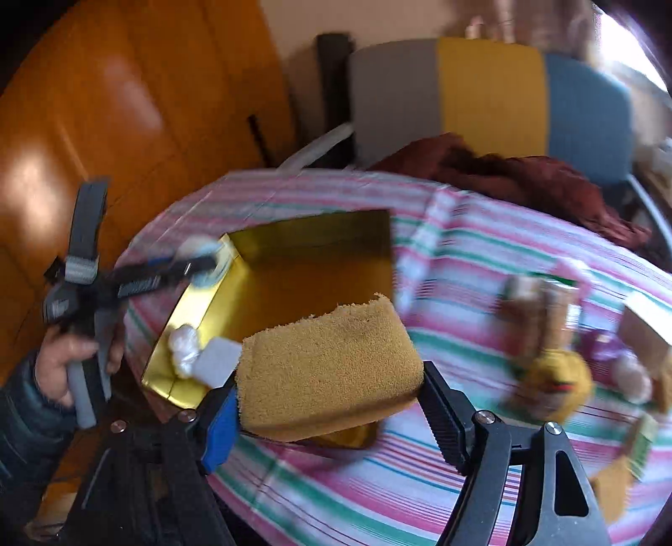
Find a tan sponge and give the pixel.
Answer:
(328,366)

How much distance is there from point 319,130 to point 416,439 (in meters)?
1.530

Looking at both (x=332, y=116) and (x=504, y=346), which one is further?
(x=332, y=116)

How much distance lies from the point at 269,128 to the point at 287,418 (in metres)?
1.399

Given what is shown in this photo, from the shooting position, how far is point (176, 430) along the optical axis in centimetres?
6.4

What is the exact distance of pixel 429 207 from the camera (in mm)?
377

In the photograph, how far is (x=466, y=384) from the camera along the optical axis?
0.666 ft

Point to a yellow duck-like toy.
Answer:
[555, 387]

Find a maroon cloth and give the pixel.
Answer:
(525, 176)

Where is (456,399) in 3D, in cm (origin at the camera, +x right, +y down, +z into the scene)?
(4.4, 3.8, 8.0)

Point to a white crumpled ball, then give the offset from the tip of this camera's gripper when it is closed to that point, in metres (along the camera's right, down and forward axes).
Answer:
(184, 351), offset (-0.182, 0.032, 0.139)

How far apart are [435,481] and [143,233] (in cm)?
99.6

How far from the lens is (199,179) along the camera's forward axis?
2.988 feet

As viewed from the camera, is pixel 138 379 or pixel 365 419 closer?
pixel 365 419

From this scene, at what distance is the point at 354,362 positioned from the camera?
0.109 meters

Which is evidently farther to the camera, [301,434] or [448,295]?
[448,295]

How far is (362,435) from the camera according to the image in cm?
19.0

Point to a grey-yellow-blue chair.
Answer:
(492,92)

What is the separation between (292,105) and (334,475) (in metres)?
1.609

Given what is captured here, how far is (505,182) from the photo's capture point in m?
0.400

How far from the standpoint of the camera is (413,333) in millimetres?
253

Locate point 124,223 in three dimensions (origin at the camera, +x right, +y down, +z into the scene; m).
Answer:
(-0.766, -0.257, 0.682)
